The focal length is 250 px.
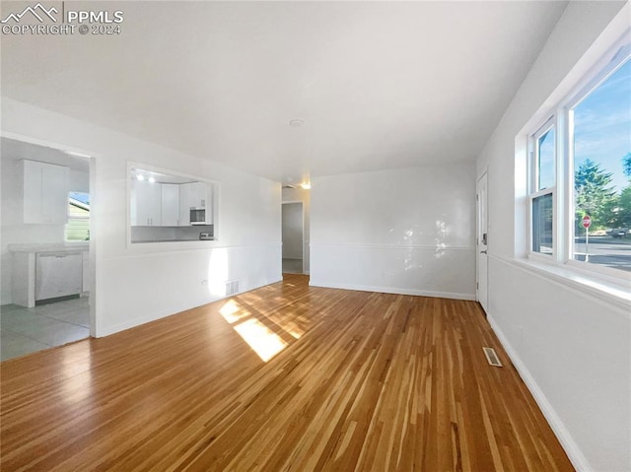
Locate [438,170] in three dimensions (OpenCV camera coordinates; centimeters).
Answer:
(238, -126, 488)

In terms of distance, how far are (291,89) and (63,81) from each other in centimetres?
190

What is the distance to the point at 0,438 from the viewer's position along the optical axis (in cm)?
153

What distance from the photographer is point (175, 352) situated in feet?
8.70

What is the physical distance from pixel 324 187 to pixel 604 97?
15.8ft

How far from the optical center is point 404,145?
3748mm

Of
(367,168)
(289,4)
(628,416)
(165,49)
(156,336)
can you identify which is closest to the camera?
(628,416)

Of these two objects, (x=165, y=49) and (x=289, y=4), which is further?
(x=165, y=49)

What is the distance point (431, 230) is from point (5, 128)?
5860 mm

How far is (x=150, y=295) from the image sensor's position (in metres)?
3.61

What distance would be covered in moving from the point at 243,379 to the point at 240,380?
0.03 m

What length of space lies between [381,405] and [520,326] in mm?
1500

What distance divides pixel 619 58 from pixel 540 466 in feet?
6.89

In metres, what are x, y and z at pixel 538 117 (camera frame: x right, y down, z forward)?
(1.75, -0.93, 1.98)

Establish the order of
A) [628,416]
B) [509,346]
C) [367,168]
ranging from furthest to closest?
[367,168], [509,346], [628,416]

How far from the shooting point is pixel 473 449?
4.70ft

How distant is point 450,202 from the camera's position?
4.79 meters

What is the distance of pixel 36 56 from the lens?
1.81 metres

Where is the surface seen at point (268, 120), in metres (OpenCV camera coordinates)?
(-0.53, -1.32, 2.88)

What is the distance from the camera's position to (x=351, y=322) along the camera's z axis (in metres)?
3.52

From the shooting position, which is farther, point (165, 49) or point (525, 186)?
point (525, 186)

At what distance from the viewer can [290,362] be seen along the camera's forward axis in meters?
2.42

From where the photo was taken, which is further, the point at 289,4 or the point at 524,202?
the point at 524,202
